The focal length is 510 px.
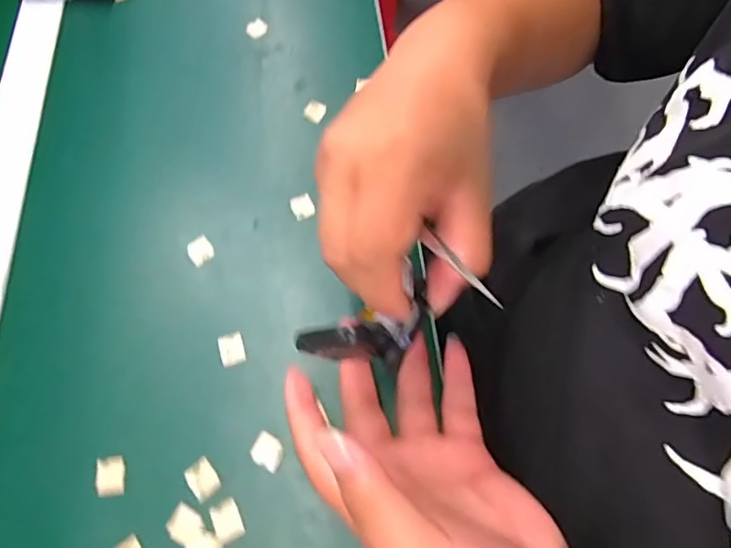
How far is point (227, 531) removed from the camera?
313 mm

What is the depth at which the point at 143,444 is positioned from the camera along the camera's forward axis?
0.329 m

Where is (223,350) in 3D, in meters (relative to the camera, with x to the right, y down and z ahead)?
(-0.096, 0.050, 0.349)

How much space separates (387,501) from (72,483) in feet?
0.709

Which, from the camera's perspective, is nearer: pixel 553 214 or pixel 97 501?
pixel 97 501

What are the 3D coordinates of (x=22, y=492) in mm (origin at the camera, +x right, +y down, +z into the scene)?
(-206, 129, 315)

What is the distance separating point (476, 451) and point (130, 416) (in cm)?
21.5

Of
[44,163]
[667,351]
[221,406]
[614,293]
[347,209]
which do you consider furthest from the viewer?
[44,163]

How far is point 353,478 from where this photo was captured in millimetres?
217

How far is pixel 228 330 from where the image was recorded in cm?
35.7

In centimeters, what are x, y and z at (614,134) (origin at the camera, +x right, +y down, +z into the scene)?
(24.8, -14.1, 50.9)

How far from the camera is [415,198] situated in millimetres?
202

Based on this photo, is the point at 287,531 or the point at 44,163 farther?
the point at 44,163

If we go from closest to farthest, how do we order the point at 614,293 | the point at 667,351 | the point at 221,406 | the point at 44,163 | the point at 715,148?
1. the point at 715,148
2. the point at 667,351
3. the point at 614,293
4. the point at 221,406
5. the point at 44,163

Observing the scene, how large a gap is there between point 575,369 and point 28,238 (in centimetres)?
39.3

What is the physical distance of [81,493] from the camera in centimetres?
31.6

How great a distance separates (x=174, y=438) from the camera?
330mm

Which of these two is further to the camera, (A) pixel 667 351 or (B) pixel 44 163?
(B) pixel 44 163

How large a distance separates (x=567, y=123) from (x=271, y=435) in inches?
16.06

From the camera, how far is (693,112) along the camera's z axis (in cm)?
24.9

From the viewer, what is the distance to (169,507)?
31.6cm

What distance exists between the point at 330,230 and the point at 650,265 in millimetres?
166

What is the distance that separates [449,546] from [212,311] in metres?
0.220
